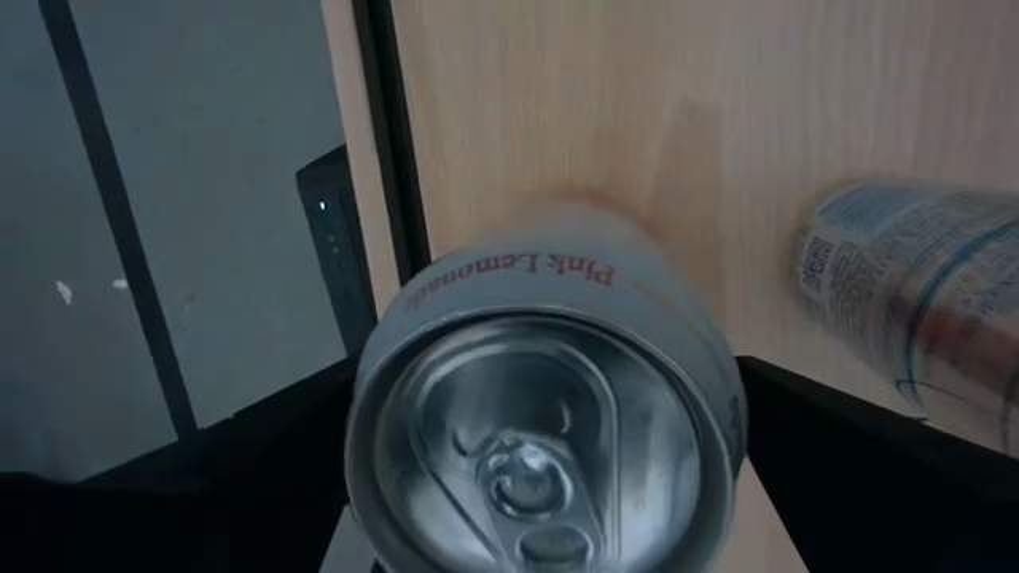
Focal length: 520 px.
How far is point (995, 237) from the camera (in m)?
0.100
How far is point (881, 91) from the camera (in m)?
0.153
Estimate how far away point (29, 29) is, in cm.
107.7
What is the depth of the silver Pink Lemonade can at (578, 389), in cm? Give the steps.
True size: about 6.2 cm
Opposite edges: (354, 389), (742, 389)
Apparent size = 742 - 354 = 388 px
Distance = focal length * true size / apparent size = 520 * 6.2 / 388 = 8.3 cm
